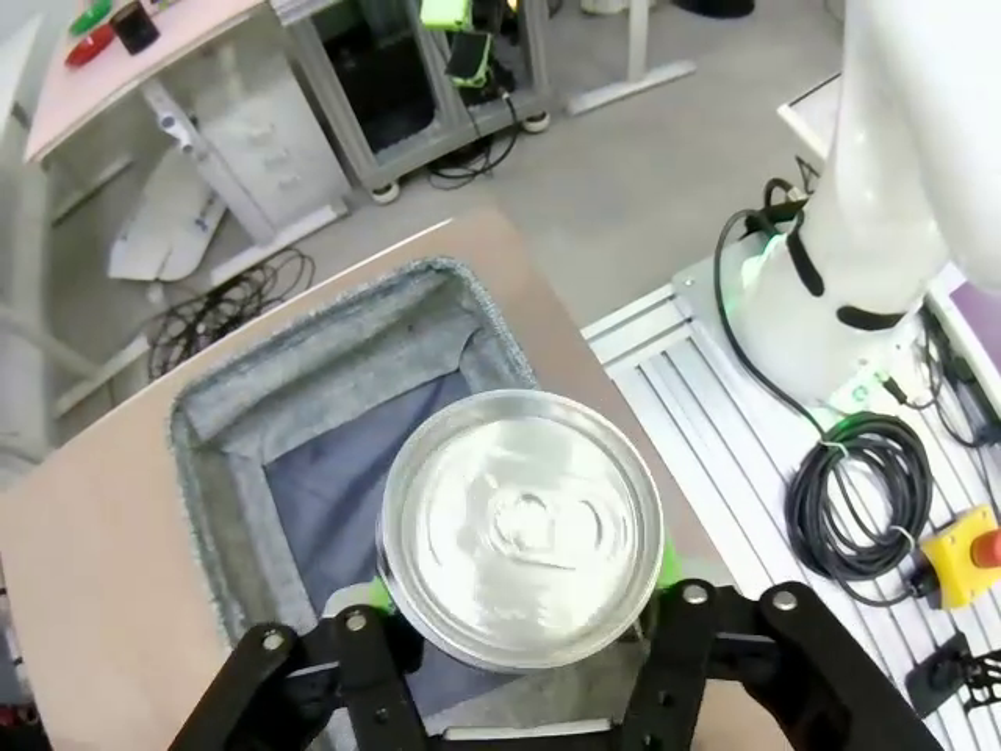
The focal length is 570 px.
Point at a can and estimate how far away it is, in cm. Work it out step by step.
Pixel: (523, 520)
Edge pixels: (379, 531), (663, 531)
Size in pixels = 663 - 379 = 284 px
Actual size ≈ 5.8 cm
Depth = focal length * actual size / size in pixels = 570 * 5.8 / 284 = 11.6 cm
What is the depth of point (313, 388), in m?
0.373
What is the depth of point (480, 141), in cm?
160.2
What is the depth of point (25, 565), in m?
0.379
